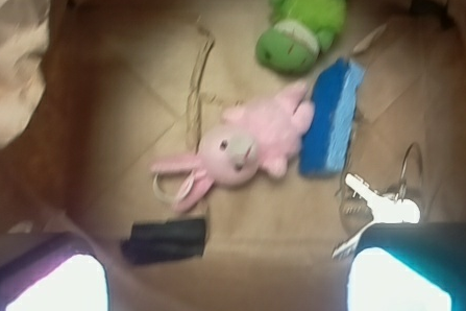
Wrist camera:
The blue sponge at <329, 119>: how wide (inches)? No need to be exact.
The blue sponge at <329, 119> has a width of 1 in.
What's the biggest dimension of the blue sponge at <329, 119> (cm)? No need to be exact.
At its longest, the blue sponge at <329, 119> measures roughly 8 cm.
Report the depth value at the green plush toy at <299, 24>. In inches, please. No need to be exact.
The green plush toy at <299, 24> appears at a camera distance of 9 in.
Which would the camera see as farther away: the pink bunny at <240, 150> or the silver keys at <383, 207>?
Between the silver keys at <383, 207> and the pink bunny at <240, 150>, the one that lies farther from the camera is the silver keys.
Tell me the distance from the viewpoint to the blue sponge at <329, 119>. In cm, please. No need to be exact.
The camera is separated from the blue sponge at <329, 119> by 21 cm.
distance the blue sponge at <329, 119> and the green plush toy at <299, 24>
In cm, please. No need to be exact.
distance from the blue sponge at <329, 119> to the green plush toy at <299, 24> is roughly 6 cm
